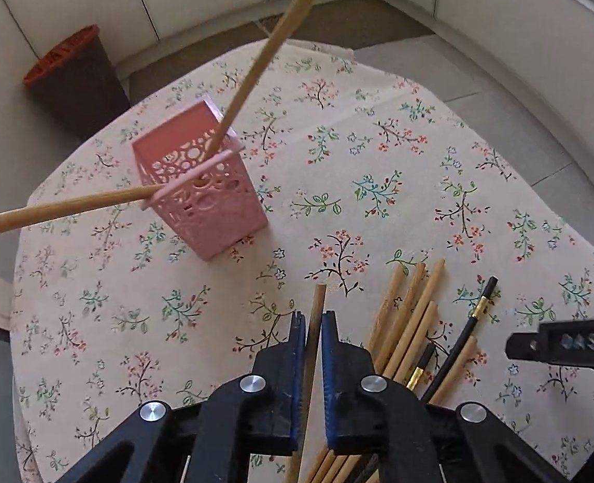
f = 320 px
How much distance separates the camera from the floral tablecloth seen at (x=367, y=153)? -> 307 mm.
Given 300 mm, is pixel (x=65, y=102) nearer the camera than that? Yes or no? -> No.
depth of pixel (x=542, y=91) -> 547 mm.
